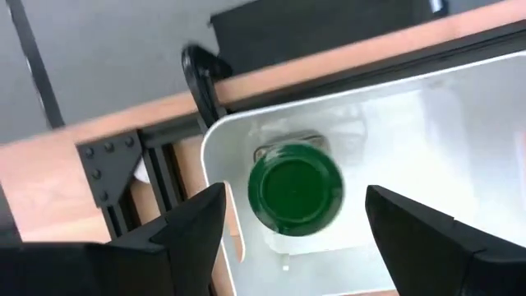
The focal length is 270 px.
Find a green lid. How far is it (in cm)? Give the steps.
Location: (294, 181)
Endpoints: (248, 189), (342, 189)
Size in pixels = 342 − 248 = 94 px
Real size ≈ 4.4 cm
Depth = focal length × real size / size in pixels = 270 × 4.4 / 94 = 12.6 cm
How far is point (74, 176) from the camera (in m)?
0.265
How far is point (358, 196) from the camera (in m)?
0.231
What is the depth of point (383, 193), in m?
0.094
